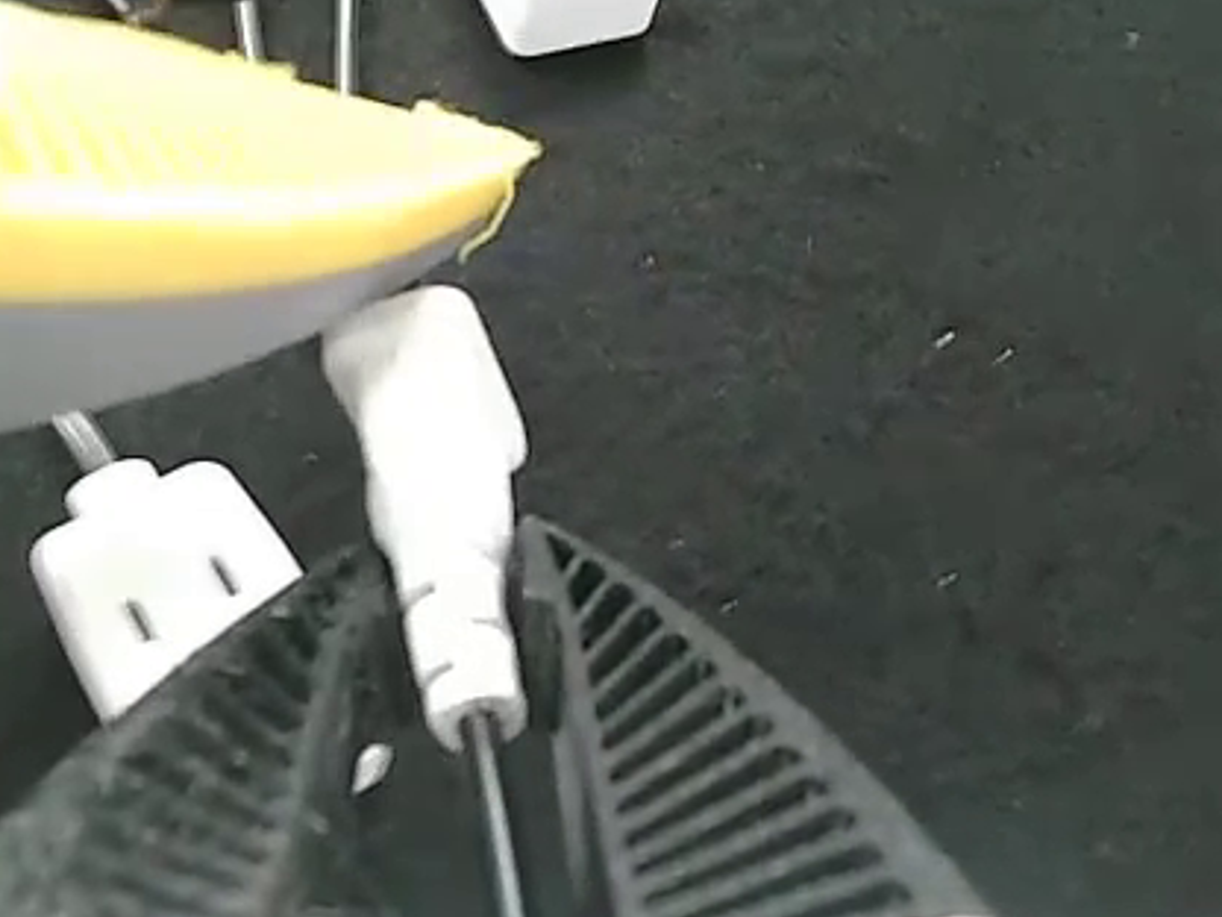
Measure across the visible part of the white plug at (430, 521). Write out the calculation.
Real size ≈ 1.4 cm
Edges: (373, 539), (511, 498)
Size in the image = √((511 − 373)² + (539 − 498)²) = 144 px
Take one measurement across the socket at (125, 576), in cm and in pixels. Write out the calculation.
Real size ≈ 3.0 cm
Edges: (55, 630), (243, 488)
Size in the image = √((243 − 55)² + (630 − 488)²) = 236 px
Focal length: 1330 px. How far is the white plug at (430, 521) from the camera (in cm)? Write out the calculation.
Distance from the camera = focal length × real size / size in the image = 1330 × 1.4 / 144 = 12.9 cm
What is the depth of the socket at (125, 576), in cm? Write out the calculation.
Distance from the camera = focal length × real size / size in the image = 1330 × 3.0 / 236 = 16.9 cm
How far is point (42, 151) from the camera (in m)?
0.087
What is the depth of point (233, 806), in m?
0.091
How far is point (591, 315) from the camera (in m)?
0.226
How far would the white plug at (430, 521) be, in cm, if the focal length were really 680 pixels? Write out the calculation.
Distance from the camera = focal length × real size / size in the image = 680 × 1.4 / 144 = 6.6 cm
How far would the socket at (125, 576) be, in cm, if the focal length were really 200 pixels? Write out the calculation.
Distance from the camera = focal length × real size / size in the image = 200 × 3.0 / 236 = 2.5 cm
